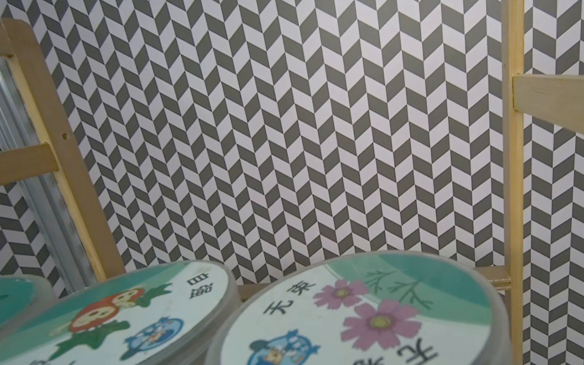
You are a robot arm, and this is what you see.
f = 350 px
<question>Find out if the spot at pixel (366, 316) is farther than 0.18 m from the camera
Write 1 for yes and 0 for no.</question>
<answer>0</answer>
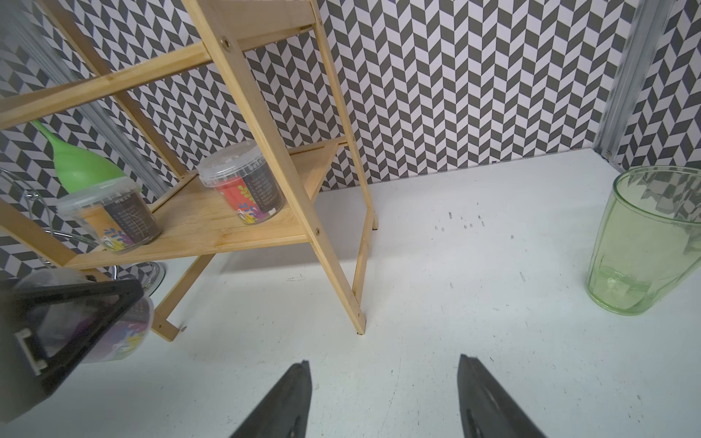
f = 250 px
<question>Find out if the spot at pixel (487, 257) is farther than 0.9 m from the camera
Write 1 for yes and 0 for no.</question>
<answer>0</answer>
